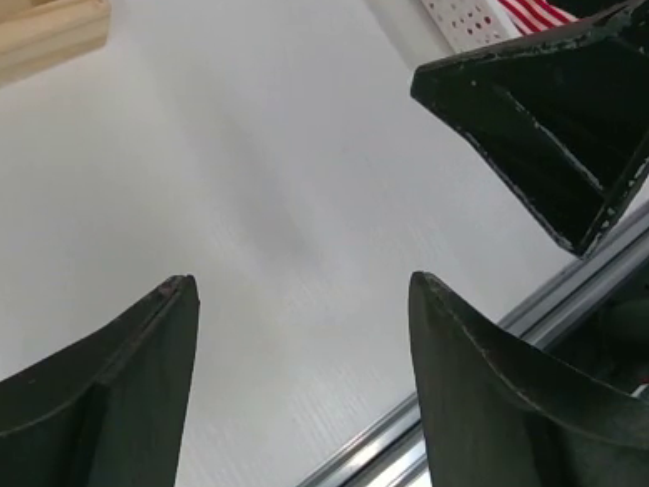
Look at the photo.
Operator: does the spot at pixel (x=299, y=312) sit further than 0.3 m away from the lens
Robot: Yes
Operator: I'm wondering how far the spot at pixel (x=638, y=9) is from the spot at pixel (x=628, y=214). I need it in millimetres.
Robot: Looks like 478 mm.
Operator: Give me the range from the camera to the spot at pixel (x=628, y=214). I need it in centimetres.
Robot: Approximately 58.1 cm.
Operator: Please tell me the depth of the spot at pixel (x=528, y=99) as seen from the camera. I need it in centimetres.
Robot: Depth: 18.5 cm.
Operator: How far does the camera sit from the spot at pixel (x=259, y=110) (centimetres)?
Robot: The camera is 46.1 cm from the spot at pixel (x=259, y=110).
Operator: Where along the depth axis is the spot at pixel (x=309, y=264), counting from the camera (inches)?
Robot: Looks like 17.9 in.
